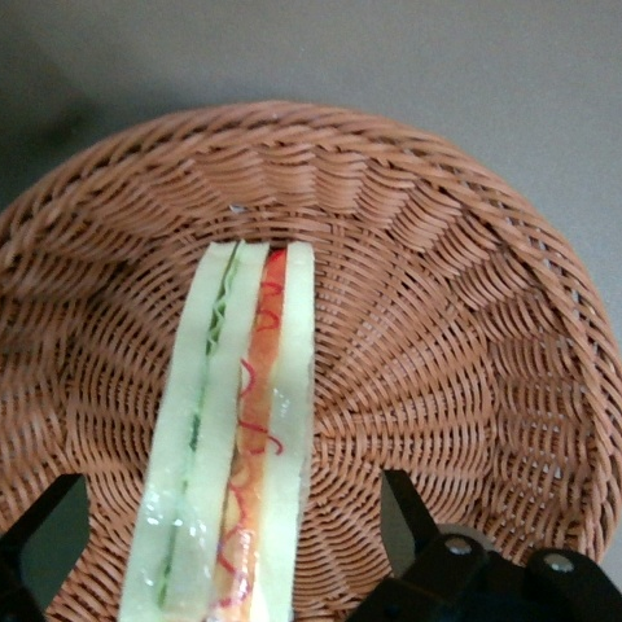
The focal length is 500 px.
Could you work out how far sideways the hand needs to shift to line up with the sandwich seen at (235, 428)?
11 millimeters left.

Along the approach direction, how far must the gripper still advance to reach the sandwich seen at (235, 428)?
8 millimeters.

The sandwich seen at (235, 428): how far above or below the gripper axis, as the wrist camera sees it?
14 millimeters up.

